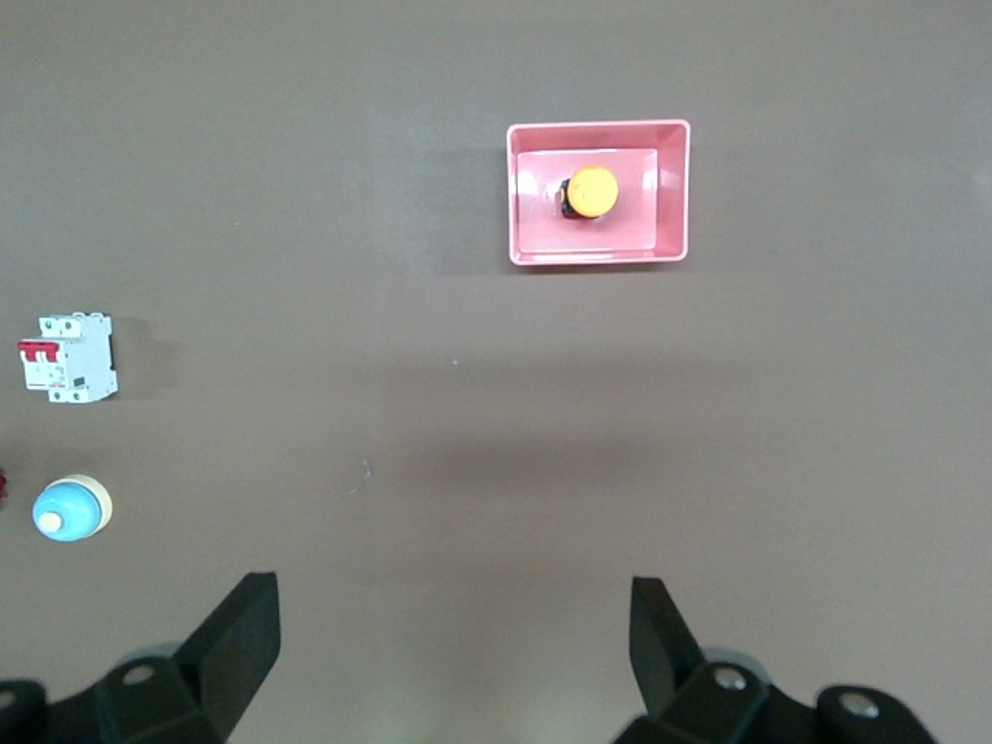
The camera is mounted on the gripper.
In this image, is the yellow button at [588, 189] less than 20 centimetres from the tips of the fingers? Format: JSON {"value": false}
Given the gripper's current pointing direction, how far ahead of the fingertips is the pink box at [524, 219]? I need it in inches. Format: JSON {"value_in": 15.9}
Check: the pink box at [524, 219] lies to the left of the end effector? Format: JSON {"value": false}
